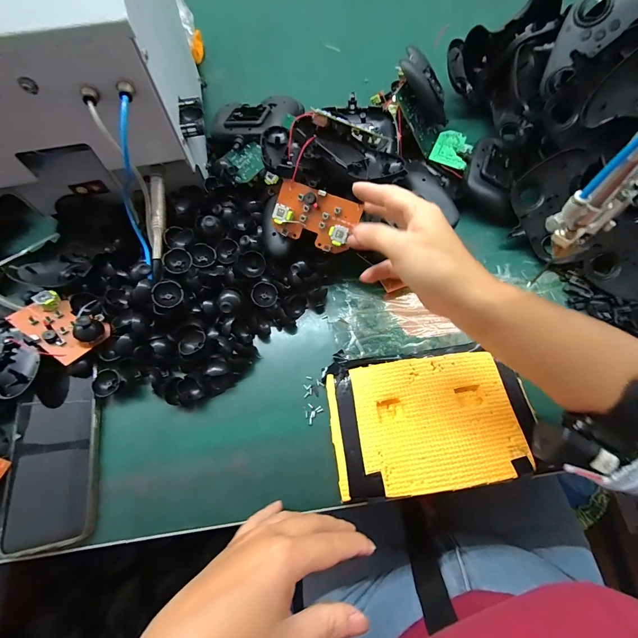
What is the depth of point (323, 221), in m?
0.340
